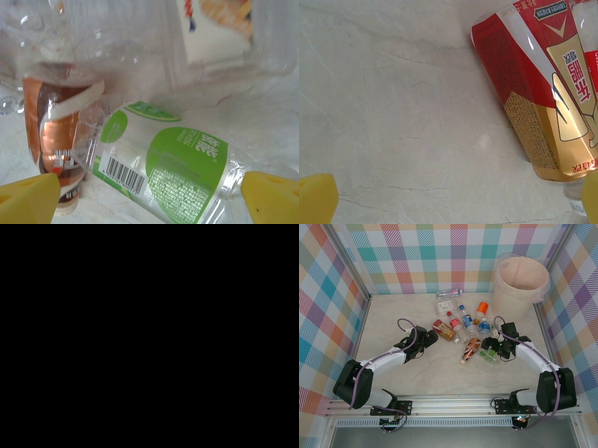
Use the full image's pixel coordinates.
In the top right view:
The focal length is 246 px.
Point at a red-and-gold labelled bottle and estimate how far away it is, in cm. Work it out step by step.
Pixel: (548, 86)
Edge pixels: (505, 110), (588, 71)
Apparent size = √((588 − 505)² + (110 − 71)²) = 92 px
True size ≈ 6.7 cm
Distance = focal length × true size / apparent size = 246 × 6.7 / 92 = 17.9 cm
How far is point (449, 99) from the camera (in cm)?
19.2
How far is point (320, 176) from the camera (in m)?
0.084
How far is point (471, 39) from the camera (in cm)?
19.2
